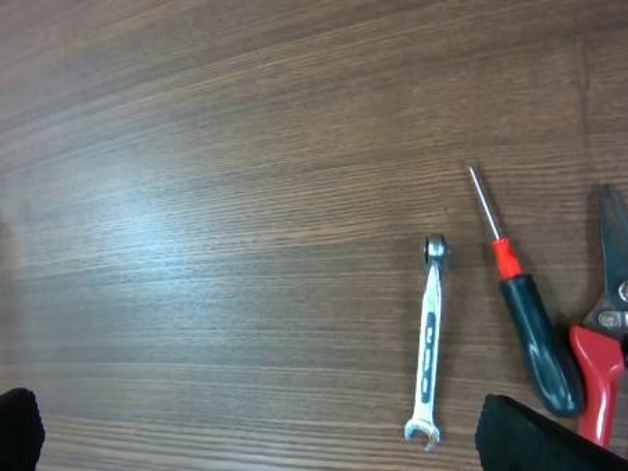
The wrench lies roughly 19.7 cm from the fingertips.
